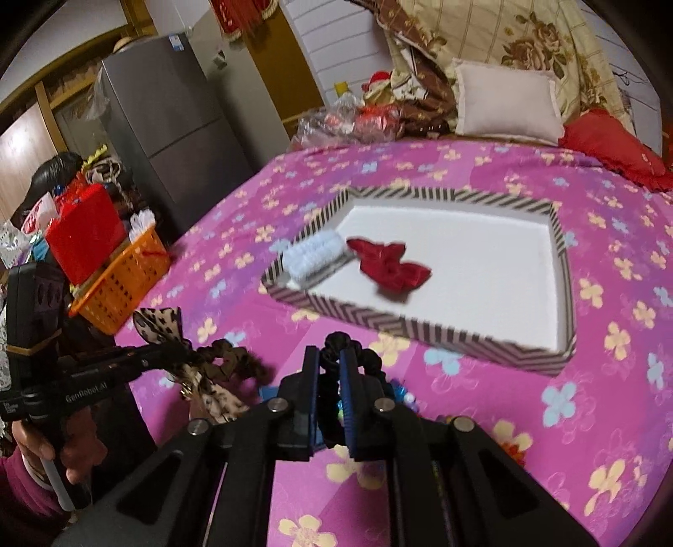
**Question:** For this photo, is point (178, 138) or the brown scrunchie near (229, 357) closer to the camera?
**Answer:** The brown scrunchie near (229, 357) is closest.

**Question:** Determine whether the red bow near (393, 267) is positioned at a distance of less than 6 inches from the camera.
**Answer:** no

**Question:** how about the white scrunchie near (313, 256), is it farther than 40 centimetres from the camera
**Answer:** no

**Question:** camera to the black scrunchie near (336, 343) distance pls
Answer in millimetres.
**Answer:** The black scrunchie near (336, 343) sits about 131 millimetres away.

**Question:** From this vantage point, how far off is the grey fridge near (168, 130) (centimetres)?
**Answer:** It's about 94.7 centimetres away.

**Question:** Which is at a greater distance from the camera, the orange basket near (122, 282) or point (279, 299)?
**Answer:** The orange basket near (122, 282) is the more distant one.

